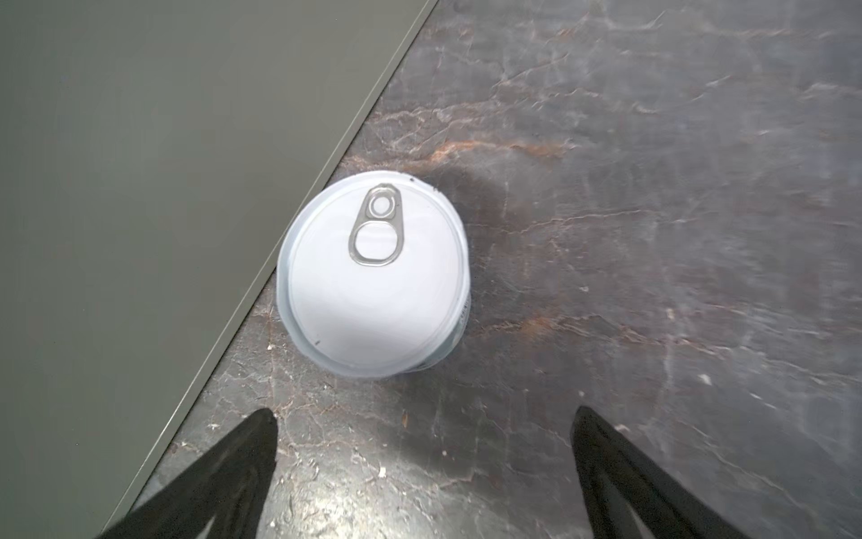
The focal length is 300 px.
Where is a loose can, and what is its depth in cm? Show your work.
Location: (373, 275)
Endpoints: (373, 171), (373, 377)
Apparent span = 377 − 171 = 206 px
True span ≈ 7.5 cm
Depth = focal length × true span / apparent span = 300 × 7.5 / 206 = 10.9 cm
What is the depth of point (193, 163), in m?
0.120
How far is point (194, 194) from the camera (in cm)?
12.5
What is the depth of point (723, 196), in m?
0.163
